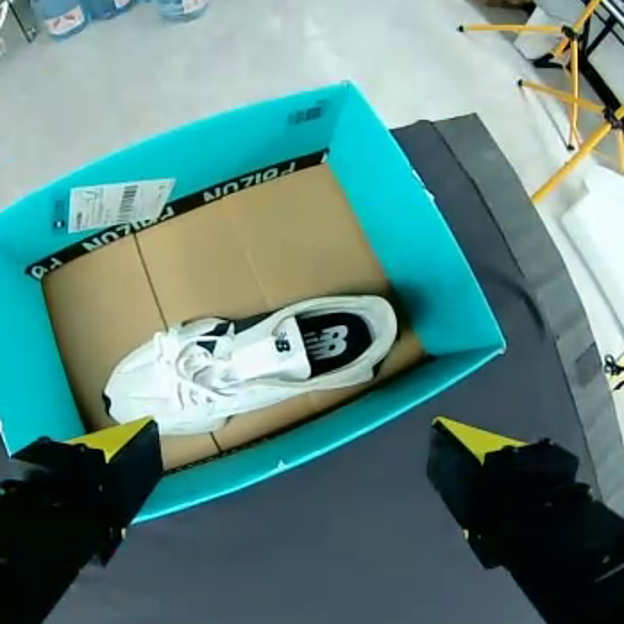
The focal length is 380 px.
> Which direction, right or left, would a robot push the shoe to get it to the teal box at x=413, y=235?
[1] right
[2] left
1
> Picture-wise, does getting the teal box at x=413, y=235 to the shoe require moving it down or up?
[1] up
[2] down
2
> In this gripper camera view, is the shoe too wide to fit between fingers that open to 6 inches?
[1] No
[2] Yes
1
